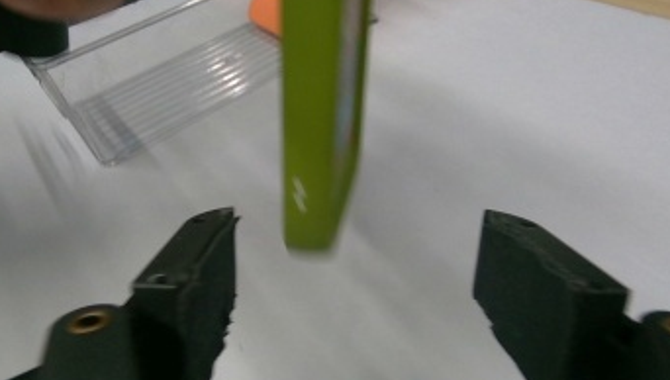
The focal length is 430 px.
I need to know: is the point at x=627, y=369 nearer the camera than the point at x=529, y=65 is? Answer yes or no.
Yes.
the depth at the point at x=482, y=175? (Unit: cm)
23.5 cm.
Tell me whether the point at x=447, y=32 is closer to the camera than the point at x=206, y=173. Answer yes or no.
No.
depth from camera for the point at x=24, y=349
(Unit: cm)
18.9 cm.
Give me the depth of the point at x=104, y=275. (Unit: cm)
21.4 cm.
